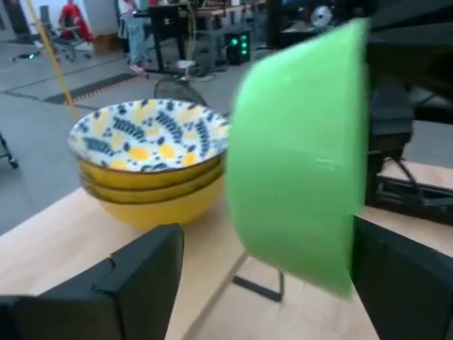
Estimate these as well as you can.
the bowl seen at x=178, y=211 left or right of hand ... left
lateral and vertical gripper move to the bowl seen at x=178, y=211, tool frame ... left: 4.6 centimeters; down: 4.1 centimeters
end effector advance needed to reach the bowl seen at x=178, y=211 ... 9.2 centimeters
